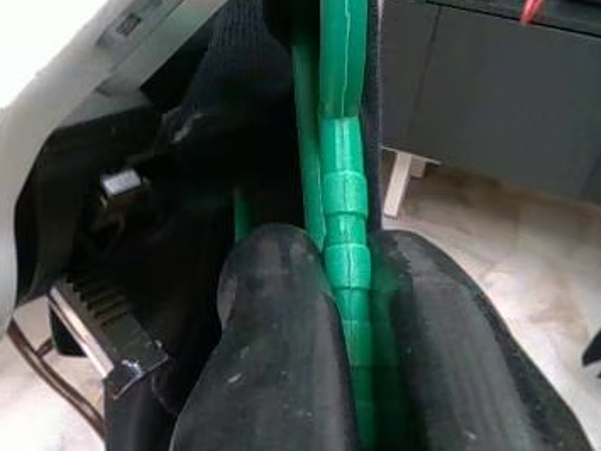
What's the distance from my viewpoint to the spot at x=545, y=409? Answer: About 2.5 inches from the camera.
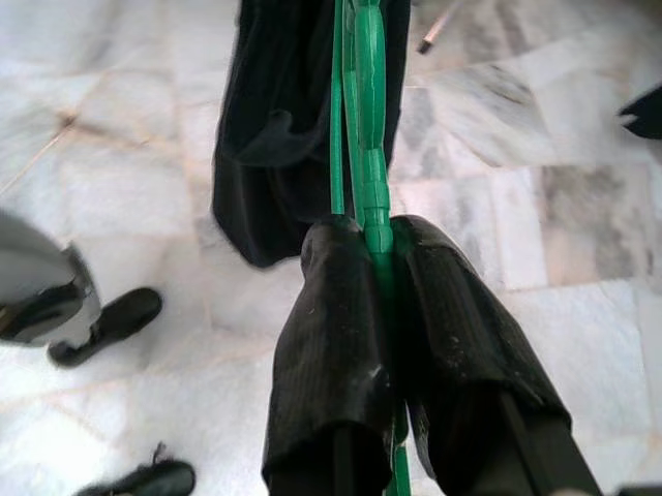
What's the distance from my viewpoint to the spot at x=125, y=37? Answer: About 36.2 inches from the camera.
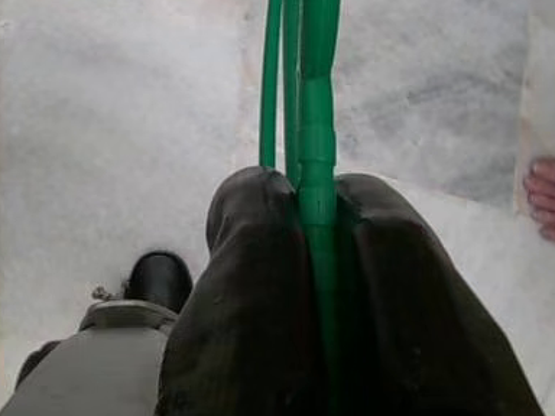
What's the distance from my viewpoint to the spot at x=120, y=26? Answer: About 23.8 inches from the camera.
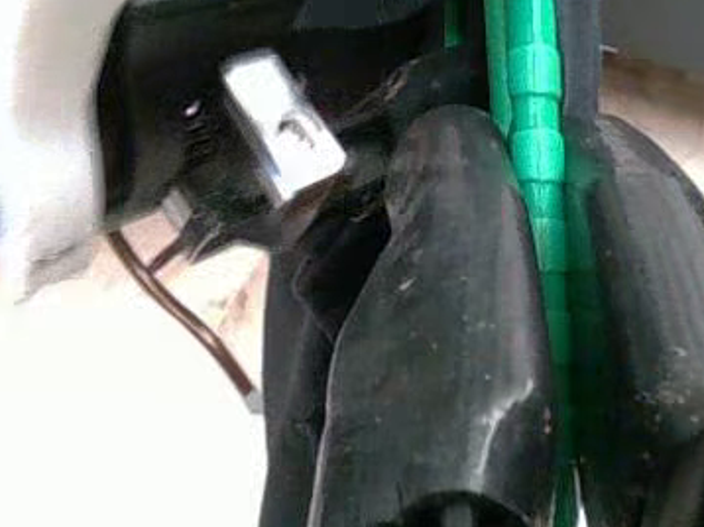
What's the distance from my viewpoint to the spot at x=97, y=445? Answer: About 37.9 inches from the camera.
